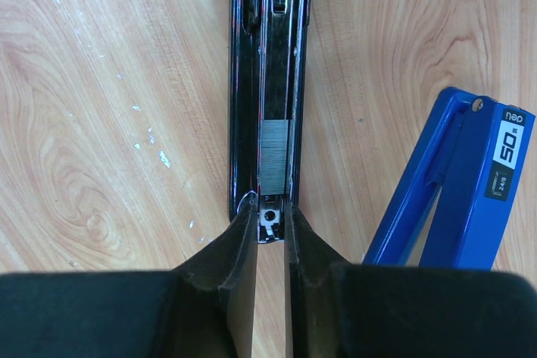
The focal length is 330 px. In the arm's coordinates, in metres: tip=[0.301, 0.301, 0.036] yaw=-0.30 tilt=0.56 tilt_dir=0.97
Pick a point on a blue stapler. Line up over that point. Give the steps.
Blue stapler: pixel (464, 164)
Spot straight below the gripper: (249, 193)
Offset right in the image ≈ 0.098 m
Offset up in the image ≈ 0.020 m
Image right, in the arm's axes = (cos(yaw), sin(yaw)) = (cos(-0.30), sin(-0.30)) = (0.955, -0.296)
Image up, in the arm's axes = (-sin(yaw), cos(yaw)) = (0.296, 0.955)
Move = offset right · image right + offset up · image up = 0.098 · (0.955, -0.296) + 0.020 · (0.296, 0.955) = (0.100, -0.010) m
New position = tip + move = (0.301, 0.301) + (0.100, -0.010) = (0.401, 0.291) m
Length of the move = √(0.100² + (-0.010)²) = 0.100 m
Lined up to begin with (within 0.02 m)? 0.100 ≥ 0.02, so no
